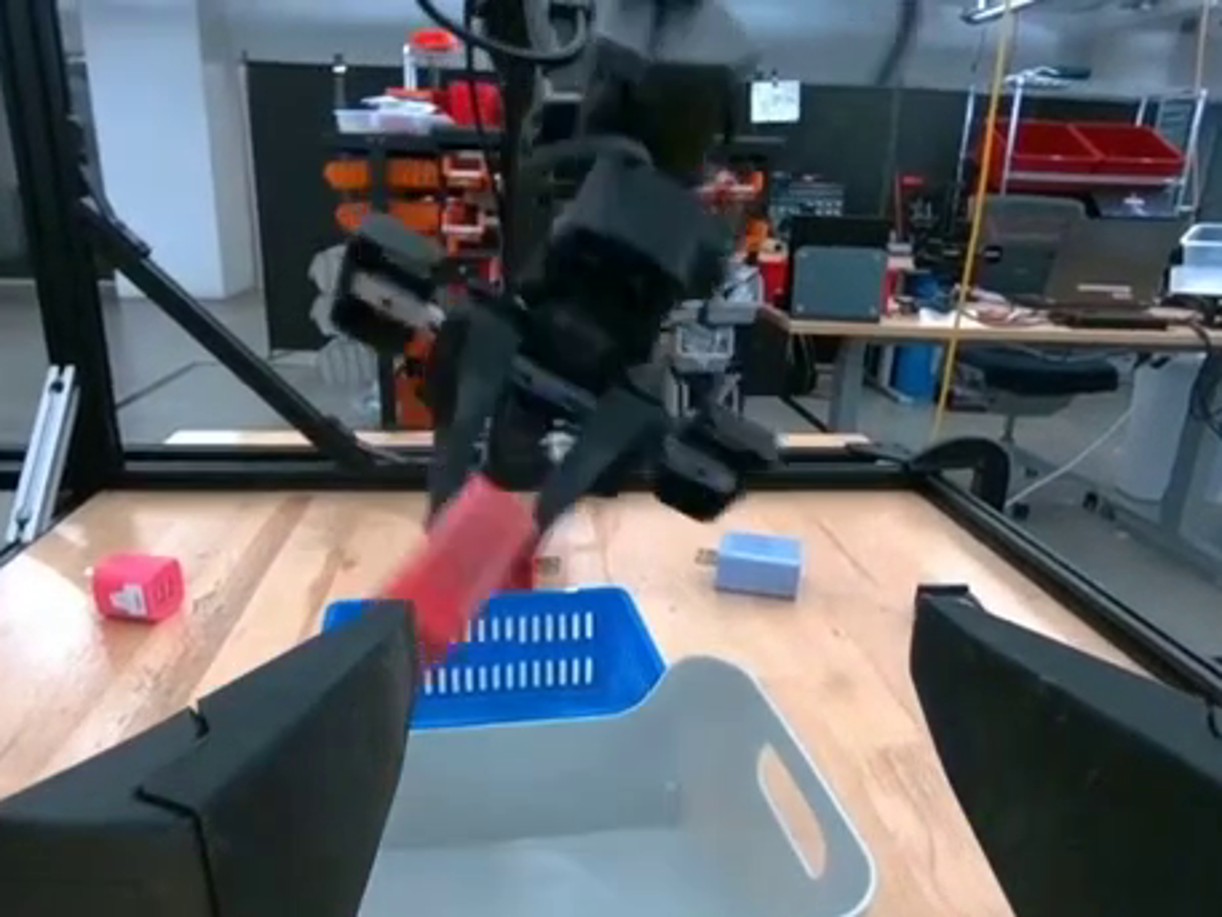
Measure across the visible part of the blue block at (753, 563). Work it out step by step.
Real span ≈ 5.4 cm
Endpoints: (717, 559), (801, 569)
Apparent span = √((801 − 717)² + (569 − 559)²) = 85 px
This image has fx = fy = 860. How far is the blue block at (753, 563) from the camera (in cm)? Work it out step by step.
Distance from the camera = focal length × real span ÷ apparent span = 860 × 5.4 ÷ 85 = 54.6 cm
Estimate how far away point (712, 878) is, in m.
0.33
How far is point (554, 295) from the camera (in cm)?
33.4
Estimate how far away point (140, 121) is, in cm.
469.4
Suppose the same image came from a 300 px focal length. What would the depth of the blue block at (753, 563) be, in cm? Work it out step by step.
Distance from the camera = focal length × real span ÷ apparent span = 300 × 5.4 ÷ 85 = 19.1 cm
